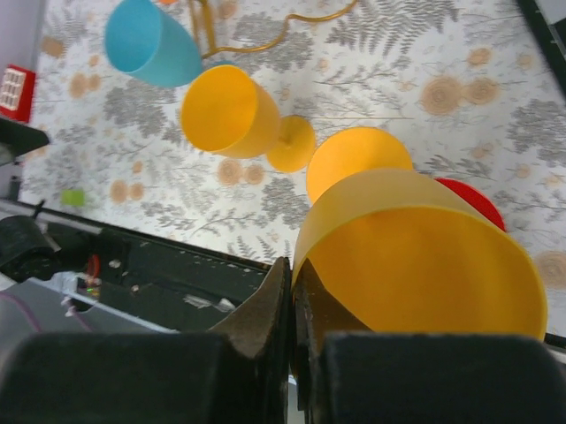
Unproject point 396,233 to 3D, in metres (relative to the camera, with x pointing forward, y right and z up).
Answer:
(0.178, 0.054, -0.010)

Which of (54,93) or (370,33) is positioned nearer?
(370,33)

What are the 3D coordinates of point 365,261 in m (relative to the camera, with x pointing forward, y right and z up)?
(0.179, 0.039, -0.024)

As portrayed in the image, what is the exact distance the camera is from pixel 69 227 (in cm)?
67.8

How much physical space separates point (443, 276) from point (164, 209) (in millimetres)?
500

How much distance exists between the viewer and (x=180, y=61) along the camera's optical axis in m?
0.431

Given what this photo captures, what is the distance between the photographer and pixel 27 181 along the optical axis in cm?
74.2

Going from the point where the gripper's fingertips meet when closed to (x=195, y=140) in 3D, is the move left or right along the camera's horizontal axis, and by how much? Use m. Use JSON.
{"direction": "left", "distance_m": 0.089}

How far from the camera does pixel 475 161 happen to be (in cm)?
41.1

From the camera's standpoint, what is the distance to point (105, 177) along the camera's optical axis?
2.134ft

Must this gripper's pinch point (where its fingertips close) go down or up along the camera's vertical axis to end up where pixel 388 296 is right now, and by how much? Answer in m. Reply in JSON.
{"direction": "down", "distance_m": 0.019}

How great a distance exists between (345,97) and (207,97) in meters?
0.180

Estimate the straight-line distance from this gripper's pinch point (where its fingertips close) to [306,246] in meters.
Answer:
0.027

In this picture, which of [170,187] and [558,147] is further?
[170,187]

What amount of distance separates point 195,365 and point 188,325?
56.5cm

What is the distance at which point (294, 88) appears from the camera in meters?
0.509

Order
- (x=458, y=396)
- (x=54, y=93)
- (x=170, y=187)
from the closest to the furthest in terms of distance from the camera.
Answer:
(x=458, y=396)
(x=170, y=187)
(x=54, y=93)

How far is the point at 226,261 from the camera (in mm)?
542

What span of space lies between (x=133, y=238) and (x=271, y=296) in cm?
56.9

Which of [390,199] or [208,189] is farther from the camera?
[208,189]

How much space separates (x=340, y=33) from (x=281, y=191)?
215 mm

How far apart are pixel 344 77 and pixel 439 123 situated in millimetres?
131

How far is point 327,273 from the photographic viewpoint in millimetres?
171

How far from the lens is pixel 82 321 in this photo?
656 millimetres

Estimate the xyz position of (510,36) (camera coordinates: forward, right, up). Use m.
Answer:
(0.401, 0.245, 0.189)

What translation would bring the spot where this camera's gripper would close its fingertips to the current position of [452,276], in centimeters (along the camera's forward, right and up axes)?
(1.1, 6.8, -0.8)

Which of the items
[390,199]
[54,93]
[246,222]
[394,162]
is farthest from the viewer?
[54,93]
